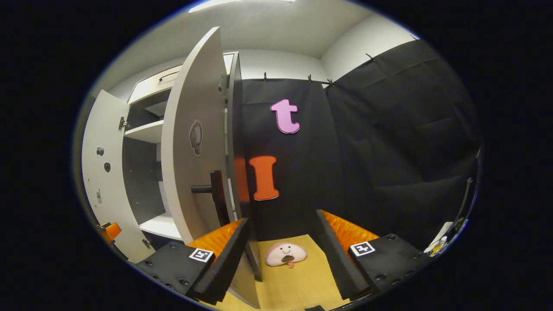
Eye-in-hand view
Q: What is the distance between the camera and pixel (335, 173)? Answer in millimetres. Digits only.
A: 992
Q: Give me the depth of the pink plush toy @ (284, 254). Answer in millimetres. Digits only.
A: 538
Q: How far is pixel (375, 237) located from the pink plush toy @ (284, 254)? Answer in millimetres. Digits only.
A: 665
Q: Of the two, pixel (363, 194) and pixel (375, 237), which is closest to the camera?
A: pixel (375, 237)
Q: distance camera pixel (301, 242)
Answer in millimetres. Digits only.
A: 790
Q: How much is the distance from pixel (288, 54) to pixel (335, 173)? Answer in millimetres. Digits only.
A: 1499
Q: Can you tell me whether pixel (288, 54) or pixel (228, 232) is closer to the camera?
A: pixel (228, 232)
